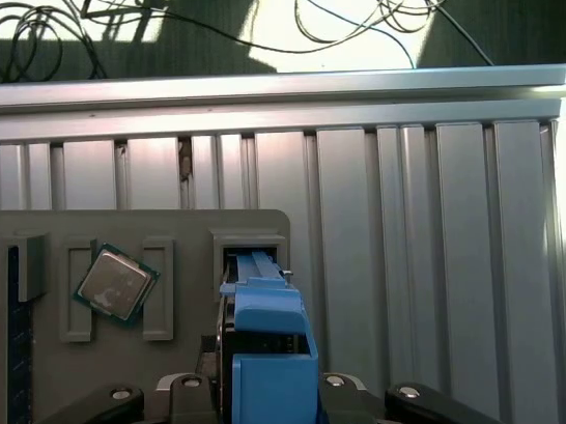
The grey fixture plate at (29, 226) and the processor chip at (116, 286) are 2.5 inches apart.
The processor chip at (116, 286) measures 1.4 inches across.
